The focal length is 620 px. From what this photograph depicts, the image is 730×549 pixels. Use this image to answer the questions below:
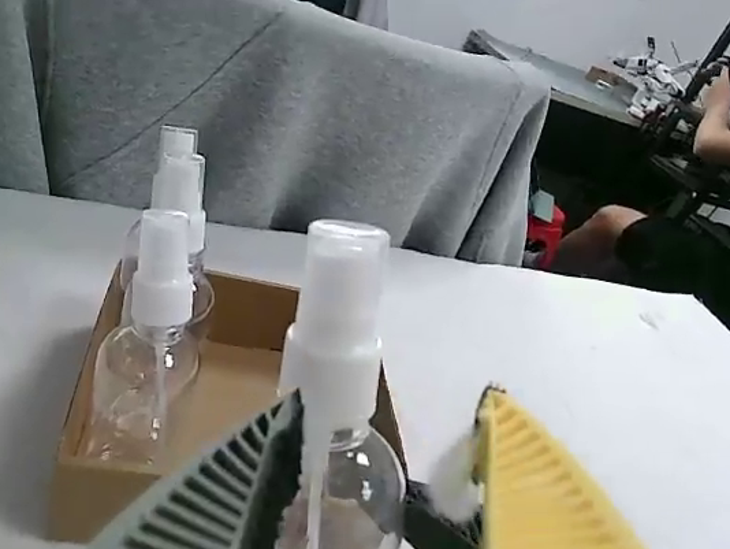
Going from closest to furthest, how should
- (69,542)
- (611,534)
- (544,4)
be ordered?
(611,534) → (69,542) → (544,4)

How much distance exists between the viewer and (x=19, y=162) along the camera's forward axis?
495 mm

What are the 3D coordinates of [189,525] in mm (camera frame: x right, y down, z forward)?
(-25, 36, 88)

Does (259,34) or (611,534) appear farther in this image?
(259,34)

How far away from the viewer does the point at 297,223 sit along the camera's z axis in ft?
1.882

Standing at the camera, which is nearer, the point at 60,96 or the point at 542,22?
the point at 60,96

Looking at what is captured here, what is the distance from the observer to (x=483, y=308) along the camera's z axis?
0.529 meters

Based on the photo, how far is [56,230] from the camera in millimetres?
453

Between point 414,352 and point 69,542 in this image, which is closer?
point 69,542

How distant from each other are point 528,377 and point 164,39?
372 mm

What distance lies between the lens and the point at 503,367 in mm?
467

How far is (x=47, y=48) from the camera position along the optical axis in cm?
45.5

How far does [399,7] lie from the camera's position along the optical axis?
231.3 centimetres

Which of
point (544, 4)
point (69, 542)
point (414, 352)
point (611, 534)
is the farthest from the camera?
point (544, 4)

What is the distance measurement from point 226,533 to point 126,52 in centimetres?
45.6

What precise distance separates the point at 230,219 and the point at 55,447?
0.914 ft

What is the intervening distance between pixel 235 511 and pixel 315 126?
0.481 metres

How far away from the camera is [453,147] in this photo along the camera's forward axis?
0.574m

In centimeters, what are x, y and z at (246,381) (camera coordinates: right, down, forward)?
(-7.4, 6.7, 38.3)

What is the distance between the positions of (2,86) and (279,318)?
28.0 centimetres

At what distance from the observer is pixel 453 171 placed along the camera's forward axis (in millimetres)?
588

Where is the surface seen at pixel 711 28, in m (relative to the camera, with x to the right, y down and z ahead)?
(1.427, -1.014, 2.589)

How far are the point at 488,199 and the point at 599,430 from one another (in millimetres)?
250
